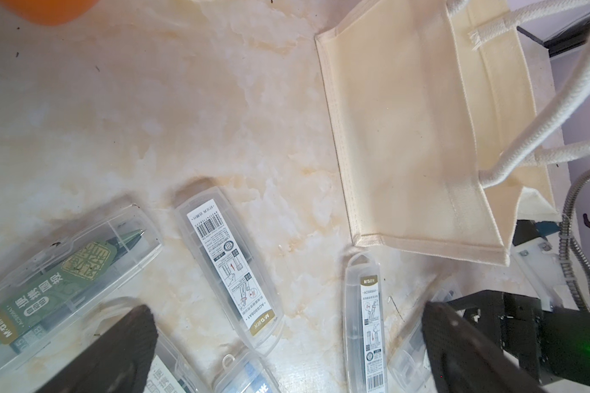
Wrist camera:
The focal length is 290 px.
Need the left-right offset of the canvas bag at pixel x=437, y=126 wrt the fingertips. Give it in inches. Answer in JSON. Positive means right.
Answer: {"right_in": 4.7}
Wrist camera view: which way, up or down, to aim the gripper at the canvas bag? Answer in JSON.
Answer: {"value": "up"}
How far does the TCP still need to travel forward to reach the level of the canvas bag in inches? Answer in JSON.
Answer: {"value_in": 5.8}
